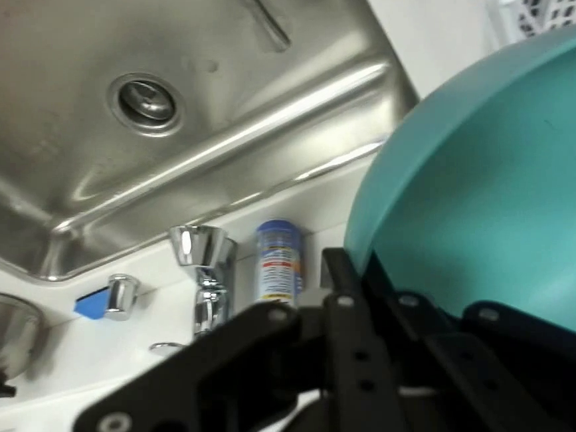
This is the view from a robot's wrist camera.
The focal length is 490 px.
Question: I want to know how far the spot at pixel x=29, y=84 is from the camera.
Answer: 0.696 m.

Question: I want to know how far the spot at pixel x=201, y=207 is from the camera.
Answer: 0.799 m.

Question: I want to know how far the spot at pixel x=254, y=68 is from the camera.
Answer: 0.663 m.

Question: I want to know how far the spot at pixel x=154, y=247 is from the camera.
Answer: 0.811 m.

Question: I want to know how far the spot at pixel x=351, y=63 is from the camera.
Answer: 0.631 m.

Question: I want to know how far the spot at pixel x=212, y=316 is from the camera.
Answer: 0.719 m.

